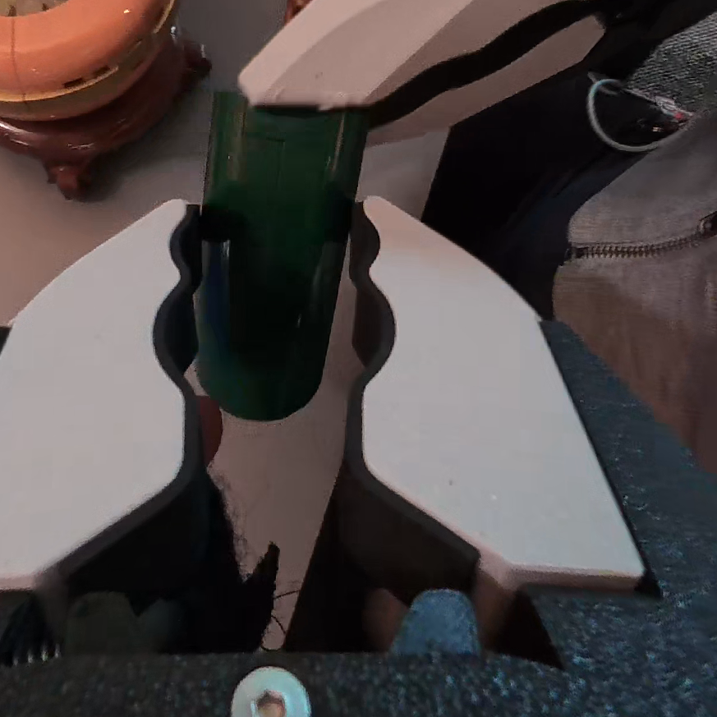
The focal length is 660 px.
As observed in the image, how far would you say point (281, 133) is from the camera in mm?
115

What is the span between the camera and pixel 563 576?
70 millimetres

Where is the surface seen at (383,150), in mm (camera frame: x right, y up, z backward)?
(8, 78, -235)

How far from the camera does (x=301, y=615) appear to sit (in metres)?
0.217

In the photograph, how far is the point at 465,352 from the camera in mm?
92

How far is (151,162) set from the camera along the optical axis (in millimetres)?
216

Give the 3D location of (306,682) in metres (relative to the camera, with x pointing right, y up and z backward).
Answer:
(-0.005, -0.024, -0.056)

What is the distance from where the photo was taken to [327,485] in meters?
0.220

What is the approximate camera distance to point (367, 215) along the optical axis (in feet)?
0.384

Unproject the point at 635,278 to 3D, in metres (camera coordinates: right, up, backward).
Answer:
(0.103, 0.035, -0.267)

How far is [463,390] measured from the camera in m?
0.087

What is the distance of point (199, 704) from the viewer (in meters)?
0.054
